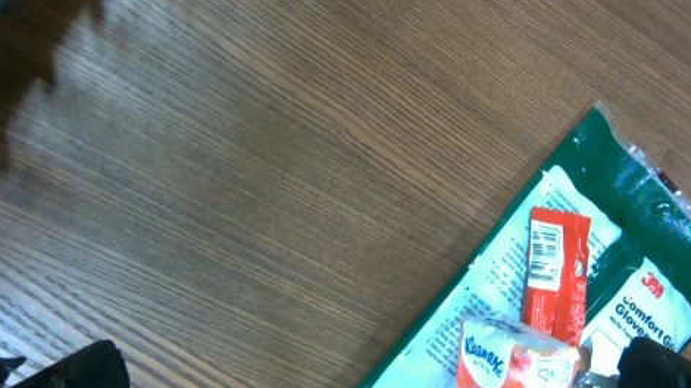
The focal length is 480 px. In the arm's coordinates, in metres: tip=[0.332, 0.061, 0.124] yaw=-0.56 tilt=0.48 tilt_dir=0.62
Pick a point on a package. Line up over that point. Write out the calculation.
Package: pixel (516, 366)
Spot straight below the gripper: (318, 264)
Error right in the image ≈ 0.074 m
Error up in the image ≈ -0.033 m
Image right, in the arm's axes = (cos(yaw), sin(yaw)) = (cos(-0.56), sin(-0.56)) = (0.847, -0.531)
Image up, in the arm's axes = (-sin(yaw), cos(yaw)) = (0.531, 0.847)
Move = error right · image right + error up · image up = 0.074 · (0.847, -0.531) + (-0.033) · (0.531, 0.847) = (0.045, -0.067) m
New position = tip + move = (0.332, 0.061) + (0.045, -0.067) = (0.377, -0.006) m
Distance to move = √(0.045² + (-0.067)²) = 0.081 m
Already lined up (within 0.02 m)? 0.081 ≥ 0.02, so no
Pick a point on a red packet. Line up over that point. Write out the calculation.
Red packet: pixel (556, 279)
Spot straight below the gripper: (318, 264)
Error right in the image ≈ 0.112 m
Error up in the image ≈ -0.007 m
Image right, in the arm's axes = (cos(yaw), sin(yaw)) = (cos(-0.56), sin(-0.56)) = (0.847, -0.531)
Image up, in the arm's axes = (-sin(yaw), cos(yaw)) = (0.531, 0.847)
Move = error right · image right + error up · image up = 0.112 · (0.847, -0.531) + (-0.007) · (0.531, 0.847) = (0.091, -0.065) m
New position = tip + move = (0.332, 0.061) + (0.091, -0.065) = (0.423, -0.004) m
Distance to move = √(0.091² + (-0.065)²) = 0.112 m
Already lined up (within 0.02 m)? 0.112 ≥ 0.02, so no
